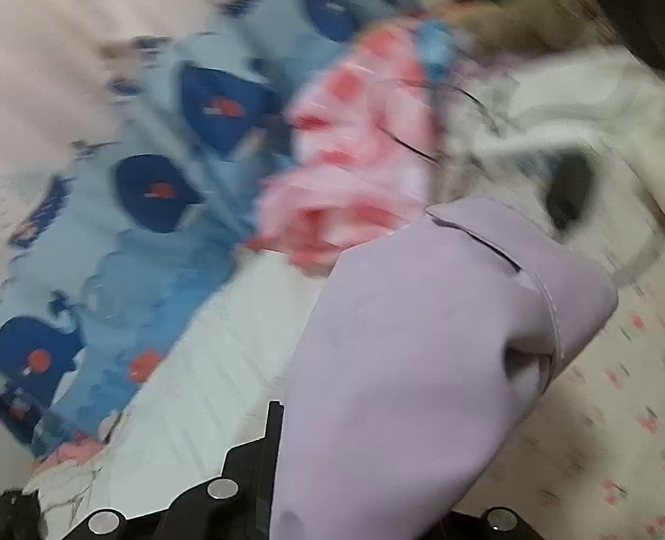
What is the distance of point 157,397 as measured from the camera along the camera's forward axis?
0.669 m

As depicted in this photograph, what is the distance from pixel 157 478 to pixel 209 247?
54.1cm

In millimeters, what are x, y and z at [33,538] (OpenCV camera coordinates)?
(-675, 595, 510)

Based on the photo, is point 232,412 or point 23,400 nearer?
point 232,412

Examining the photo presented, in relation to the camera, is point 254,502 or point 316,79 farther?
point 316,79

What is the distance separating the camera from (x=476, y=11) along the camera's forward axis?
1.546 ft

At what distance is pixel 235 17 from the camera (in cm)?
74.6

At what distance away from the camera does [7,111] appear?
2.061 feet

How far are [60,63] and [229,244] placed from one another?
64.0 cm

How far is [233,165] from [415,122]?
38.2 cm

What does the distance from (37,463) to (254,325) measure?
2.690 ft

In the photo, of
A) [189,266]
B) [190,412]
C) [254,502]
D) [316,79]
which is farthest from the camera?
[189,266]

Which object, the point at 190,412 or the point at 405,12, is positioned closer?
the point at 190,412

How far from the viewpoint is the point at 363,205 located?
495 mm

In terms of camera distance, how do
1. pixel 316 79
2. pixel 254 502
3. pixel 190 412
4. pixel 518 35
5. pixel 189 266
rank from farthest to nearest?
pixel 189 266
pixel 316 79
pixel 190 412
pixel 518 35
pixel 254 502

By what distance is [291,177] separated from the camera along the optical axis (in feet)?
1.907

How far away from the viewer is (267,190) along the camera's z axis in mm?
607

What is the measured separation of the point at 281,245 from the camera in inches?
23.06

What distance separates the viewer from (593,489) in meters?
0.154

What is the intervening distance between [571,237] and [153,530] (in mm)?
363

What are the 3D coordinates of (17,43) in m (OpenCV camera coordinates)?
(-0.746, -0.609, 0.588)

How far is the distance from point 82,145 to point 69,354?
1.691 ft

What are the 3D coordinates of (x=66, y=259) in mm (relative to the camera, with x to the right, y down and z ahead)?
(-623, -44, 755)
